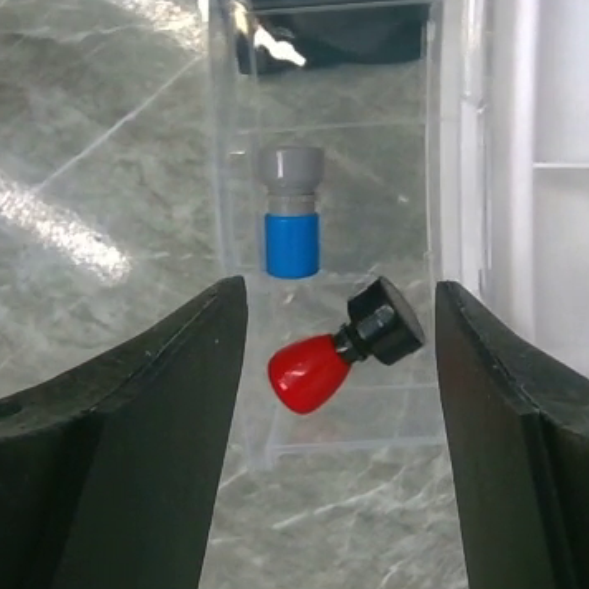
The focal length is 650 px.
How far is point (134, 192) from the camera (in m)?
0.418
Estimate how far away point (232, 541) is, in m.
0.436
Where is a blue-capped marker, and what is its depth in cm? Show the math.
Position in the image: (290, 171)
Edge pixels: (290, 146), (290, 278)
Span in pixels = 278 − 146 = 132 px
Physical span ≈ 6.4 cm
Depth = focal length × physical span ÷ span in pixels = 650 × 6.4 ÷ 132 = 31.5 cm
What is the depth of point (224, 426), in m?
0.127
